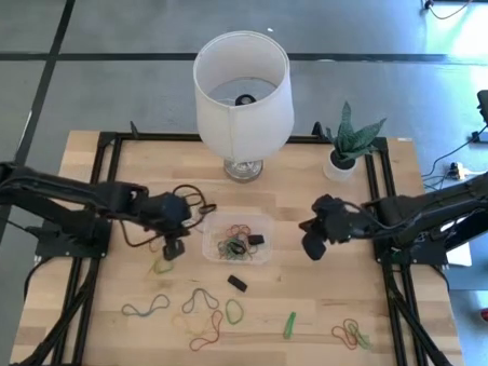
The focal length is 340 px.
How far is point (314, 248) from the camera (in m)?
0.794
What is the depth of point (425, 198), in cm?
71.2
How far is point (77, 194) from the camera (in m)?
0.698
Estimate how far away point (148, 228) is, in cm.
80.6
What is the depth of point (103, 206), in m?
0.702
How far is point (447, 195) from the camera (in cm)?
70.0
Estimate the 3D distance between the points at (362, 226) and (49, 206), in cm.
72.1
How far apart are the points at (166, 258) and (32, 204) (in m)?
0.327
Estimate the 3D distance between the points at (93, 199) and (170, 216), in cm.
15.9
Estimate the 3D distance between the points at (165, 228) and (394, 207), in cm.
51.5
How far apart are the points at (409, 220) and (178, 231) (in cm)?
52.0
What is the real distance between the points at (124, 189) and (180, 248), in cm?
18.9
